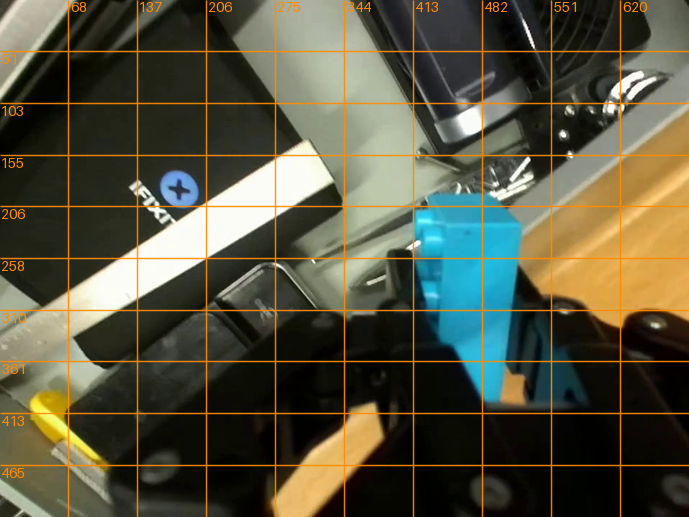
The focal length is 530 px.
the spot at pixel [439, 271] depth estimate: 145 mm.
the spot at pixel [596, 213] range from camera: 166 mm.
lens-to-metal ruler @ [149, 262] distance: 296 mm.
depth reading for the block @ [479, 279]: 143 mm.
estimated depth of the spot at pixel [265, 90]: 276 mm.
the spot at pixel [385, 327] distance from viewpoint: 119 mm.
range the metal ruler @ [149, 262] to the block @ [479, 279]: 211 mm.
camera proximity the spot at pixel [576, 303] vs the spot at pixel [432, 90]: The spot at pixel [576, 303].
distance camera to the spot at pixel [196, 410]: 92 mm.
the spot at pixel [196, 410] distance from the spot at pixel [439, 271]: 78 mm.
